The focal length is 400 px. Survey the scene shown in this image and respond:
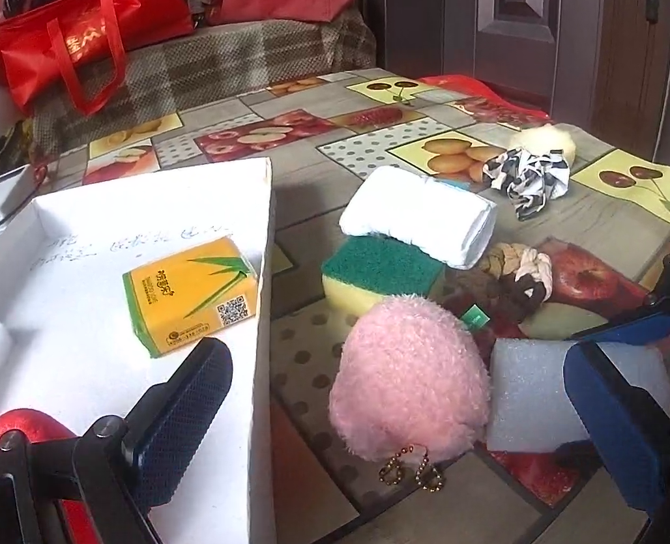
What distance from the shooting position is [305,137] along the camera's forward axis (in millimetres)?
443

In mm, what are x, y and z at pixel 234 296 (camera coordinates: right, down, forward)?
(-53, 14, 208)

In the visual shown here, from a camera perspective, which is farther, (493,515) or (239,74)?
(239,74)

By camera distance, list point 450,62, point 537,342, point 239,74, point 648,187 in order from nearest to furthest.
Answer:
point 537,342 → point 648,187 → point 239,74 → point 450,62

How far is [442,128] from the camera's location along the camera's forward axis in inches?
17.28

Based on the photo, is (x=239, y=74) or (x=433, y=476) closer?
(x=433, y=476)

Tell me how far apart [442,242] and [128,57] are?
69.6 cm

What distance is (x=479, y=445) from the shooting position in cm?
15.2

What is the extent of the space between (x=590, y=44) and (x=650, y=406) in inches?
28.54

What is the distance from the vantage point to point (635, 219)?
259mm

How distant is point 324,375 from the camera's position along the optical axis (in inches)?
7.53

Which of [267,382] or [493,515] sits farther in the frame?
[267,382]

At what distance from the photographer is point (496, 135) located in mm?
409

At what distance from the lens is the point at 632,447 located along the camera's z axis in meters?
0.06

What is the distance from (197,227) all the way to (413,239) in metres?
0.18

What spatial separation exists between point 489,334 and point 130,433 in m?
0.17

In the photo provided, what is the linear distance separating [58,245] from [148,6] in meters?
0.51

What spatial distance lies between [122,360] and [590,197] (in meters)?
0.37

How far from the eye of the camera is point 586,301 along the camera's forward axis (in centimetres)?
20.3

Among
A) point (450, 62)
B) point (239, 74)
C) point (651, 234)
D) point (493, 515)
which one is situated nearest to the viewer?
point (493, 515)

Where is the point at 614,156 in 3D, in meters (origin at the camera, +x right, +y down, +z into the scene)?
(0.308, -0.126, 0.353)

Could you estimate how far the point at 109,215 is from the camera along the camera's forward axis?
316 mm

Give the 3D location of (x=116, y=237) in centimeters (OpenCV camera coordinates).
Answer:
(-18.7, -2.5, 30.4)
